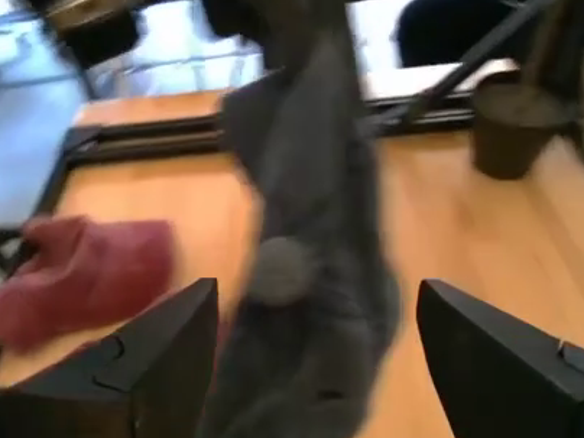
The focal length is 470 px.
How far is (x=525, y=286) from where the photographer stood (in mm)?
513

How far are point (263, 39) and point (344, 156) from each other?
0.220 feet

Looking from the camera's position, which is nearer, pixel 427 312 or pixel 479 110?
pixel 427 312

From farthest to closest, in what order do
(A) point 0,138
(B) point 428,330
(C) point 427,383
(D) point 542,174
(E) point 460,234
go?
(A) point 0,138 → (D) point 542,174 → (E) point 460,234 → (C) point 427,383 → (B) point 428,330

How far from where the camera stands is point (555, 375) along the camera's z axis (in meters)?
0.065

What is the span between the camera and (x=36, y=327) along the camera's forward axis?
18.43 inches

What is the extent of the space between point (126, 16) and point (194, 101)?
622 mm

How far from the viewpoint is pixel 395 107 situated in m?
0.710

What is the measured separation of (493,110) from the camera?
0.573 meters

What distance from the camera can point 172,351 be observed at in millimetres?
74

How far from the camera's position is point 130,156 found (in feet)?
2.292

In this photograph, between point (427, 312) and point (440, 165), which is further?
point (440, 165)

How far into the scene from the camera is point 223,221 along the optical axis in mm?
603

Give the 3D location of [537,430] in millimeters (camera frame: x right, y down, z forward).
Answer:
(34, 29, 66)

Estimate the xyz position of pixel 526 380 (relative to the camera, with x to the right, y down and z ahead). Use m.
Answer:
(0.033, 0.023, 0.067)

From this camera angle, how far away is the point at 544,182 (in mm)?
620

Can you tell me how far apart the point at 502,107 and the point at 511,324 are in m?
0.560

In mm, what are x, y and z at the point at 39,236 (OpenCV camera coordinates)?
(-309, 21, 555)

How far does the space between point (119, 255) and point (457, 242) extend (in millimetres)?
391

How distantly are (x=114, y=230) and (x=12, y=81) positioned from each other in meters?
2.750

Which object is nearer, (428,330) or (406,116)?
(428,330)

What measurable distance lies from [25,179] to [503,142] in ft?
6.877

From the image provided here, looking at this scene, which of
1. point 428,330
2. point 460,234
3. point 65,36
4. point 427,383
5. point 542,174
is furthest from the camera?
point 542,174
